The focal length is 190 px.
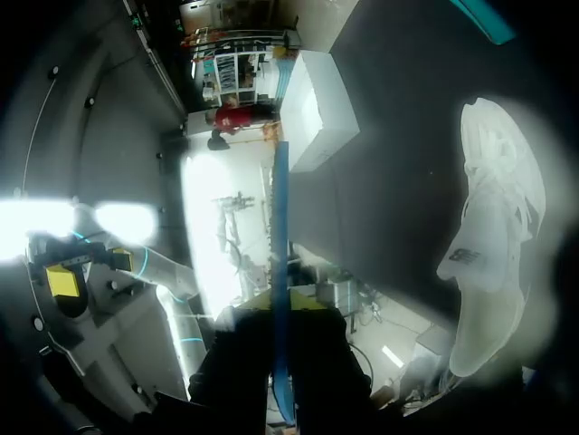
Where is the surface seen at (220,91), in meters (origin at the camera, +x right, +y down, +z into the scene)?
(-1.322, -2.686, 3.179)

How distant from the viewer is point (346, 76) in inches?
14.84

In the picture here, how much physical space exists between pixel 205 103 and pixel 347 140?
5.453 metres

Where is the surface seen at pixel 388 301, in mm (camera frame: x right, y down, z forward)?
(919, 712, 1383)

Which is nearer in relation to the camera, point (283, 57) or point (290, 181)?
point (290, 181)

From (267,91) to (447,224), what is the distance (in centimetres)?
274.1

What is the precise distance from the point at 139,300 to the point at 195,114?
4.570m

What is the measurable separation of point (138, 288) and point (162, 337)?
3.717 feet

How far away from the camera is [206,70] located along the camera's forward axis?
2.418 m

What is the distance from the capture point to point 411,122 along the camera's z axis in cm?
24.3

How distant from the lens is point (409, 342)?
41.67 inches

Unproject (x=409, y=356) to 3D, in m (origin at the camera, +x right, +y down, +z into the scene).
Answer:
(1.048, 1.137, 1.020)

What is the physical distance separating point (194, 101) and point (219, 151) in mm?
1841

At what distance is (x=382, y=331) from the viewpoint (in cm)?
146.1

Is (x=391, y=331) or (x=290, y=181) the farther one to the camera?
(x=391, y=331)

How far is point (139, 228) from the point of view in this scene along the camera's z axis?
2.618 m

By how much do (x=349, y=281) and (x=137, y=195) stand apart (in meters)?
3.563

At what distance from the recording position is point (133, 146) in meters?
2.386

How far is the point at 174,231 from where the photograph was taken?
160.15 inches

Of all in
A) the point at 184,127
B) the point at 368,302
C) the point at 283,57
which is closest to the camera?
the point at 368,302

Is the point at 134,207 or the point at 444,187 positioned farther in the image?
the point at 134,207

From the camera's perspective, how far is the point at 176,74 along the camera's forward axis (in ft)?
10.258

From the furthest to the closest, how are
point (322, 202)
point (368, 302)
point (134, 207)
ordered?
point (134, 207), point (368, 302), point (322, 202)
